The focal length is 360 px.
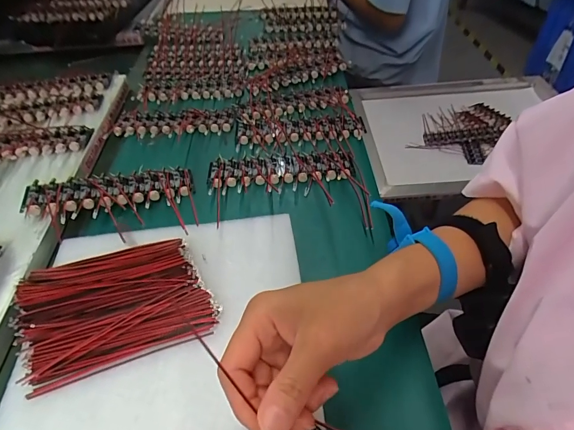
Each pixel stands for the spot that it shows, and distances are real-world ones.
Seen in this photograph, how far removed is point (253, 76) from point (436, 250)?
1.409 ft

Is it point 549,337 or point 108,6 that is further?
point 108,6

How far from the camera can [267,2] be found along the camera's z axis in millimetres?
750

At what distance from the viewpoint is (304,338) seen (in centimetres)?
17.8

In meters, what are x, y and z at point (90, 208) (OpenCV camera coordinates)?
(-0.199, -0.006, 0.367)

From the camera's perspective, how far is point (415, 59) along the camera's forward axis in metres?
1.032

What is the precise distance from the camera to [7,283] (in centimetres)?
30.4

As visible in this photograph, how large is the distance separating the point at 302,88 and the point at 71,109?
0.320m

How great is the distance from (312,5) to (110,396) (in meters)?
0.773

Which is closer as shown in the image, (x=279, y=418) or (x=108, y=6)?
(x=279, y=418)

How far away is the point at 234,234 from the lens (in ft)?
1.139

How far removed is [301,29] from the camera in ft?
2.290

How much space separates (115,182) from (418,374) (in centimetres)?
34.6

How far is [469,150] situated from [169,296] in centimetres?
76.4

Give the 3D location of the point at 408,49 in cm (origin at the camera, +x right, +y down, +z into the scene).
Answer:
(33.4, -45.6, 99.8)

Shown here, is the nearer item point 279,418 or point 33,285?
point 279,418

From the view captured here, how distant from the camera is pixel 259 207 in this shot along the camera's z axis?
38.1cm

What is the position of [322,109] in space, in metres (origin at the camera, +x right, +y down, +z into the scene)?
(0.049, -0.143, 0.491)

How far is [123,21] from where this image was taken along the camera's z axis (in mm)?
707

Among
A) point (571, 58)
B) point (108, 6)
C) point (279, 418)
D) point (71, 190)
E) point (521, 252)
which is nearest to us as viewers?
point (279, 418)

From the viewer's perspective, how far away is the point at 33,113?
48.6cm

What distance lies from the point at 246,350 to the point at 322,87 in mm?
435

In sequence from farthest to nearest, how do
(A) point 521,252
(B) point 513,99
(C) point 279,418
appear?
(B) point 513,99
(A) point 521,252
(C) point 279,418
